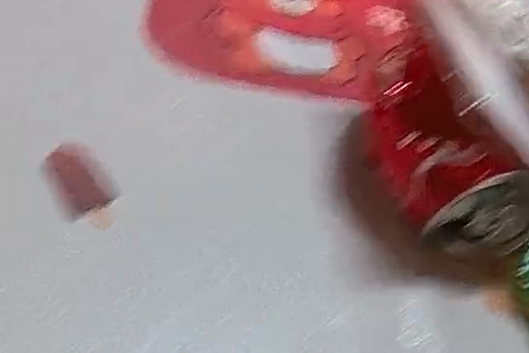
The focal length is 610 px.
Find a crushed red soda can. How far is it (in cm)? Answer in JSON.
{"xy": [453, 177], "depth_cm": 23.3}
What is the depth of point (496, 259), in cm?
28.2
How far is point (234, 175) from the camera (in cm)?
26.0
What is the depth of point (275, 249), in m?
0.243
